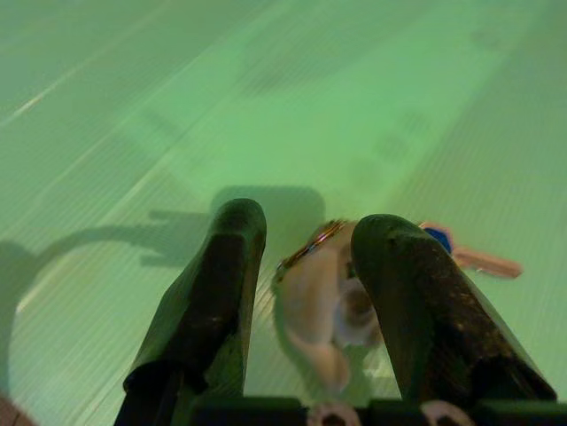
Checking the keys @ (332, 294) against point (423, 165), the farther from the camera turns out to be point (423, 165).
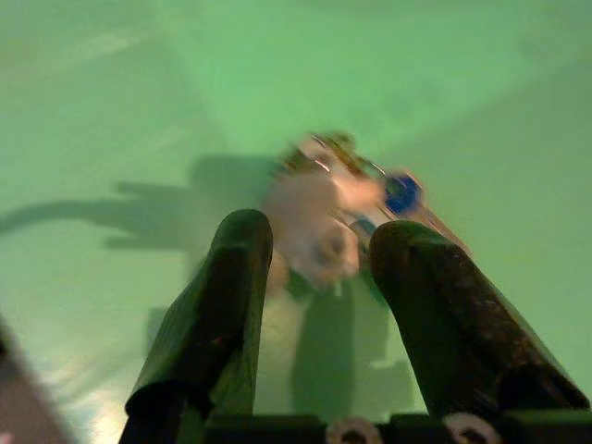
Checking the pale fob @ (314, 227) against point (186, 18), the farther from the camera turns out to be point (186, 18).
